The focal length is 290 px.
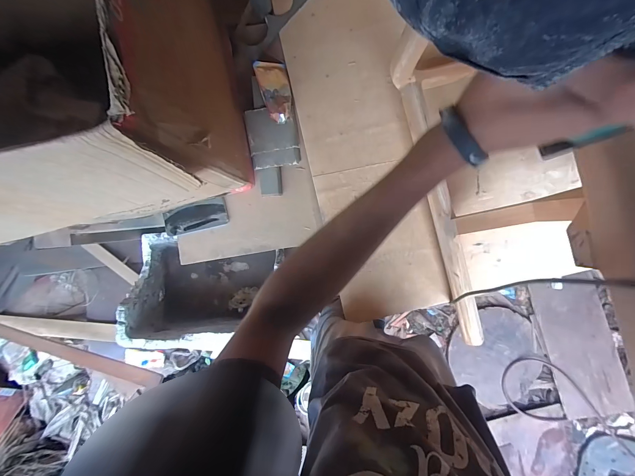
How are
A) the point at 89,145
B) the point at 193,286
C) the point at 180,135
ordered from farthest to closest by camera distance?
the point at 193,286
the point at 180,135
the point at 89,145

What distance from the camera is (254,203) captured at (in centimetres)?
78.4

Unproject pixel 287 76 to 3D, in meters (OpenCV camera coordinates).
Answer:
(-0.081, -0.430, 0.771)

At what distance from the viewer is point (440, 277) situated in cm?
76.6

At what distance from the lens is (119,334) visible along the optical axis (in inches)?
37.32

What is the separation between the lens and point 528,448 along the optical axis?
141.5 centimetres

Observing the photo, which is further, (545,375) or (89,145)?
(545,375)

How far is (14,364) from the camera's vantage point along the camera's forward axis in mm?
1416

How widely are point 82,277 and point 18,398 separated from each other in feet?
2.222

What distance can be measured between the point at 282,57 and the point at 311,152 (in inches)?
10.53

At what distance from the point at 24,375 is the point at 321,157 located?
174.7 cm

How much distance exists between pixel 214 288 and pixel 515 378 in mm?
1522

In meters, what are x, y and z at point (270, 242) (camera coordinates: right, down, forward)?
(-0.129, 0.012, 0.786)

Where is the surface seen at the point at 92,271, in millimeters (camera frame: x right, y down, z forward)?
(-1105, 166, 1422)

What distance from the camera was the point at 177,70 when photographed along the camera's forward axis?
1.322 feet

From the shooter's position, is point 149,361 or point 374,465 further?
point 149,361

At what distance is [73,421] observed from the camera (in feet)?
4.493

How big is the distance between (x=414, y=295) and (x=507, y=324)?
0.966 m

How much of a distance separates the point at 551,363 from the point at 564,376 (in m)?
0.073

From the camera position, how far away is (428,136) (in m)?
0.244

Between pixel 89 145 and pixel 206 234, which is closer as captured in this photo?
pixel 89 145

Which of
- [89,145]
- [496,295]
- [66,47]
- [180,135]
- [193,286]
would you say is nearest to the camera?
[89,145]

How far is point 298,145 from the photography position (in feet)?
2.544
